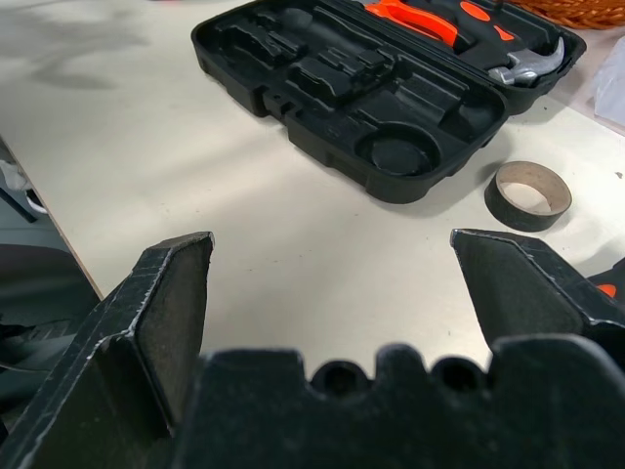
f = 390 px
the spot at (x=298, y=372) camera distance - 48 millimetres
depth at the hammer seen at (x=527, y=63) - 323 millimetres
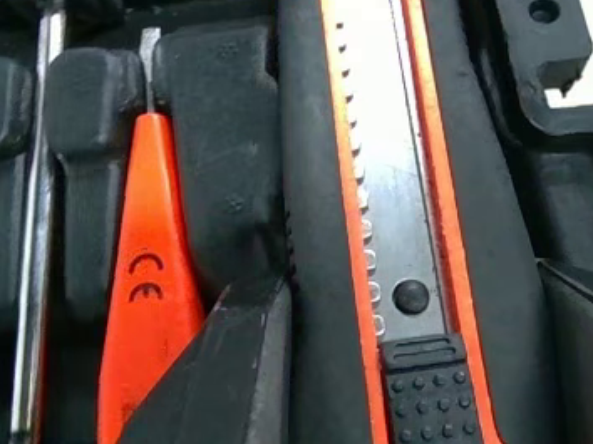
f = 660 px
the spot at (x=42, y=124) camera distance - 110 millimetres
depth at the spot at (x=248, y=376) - 75 millimetres
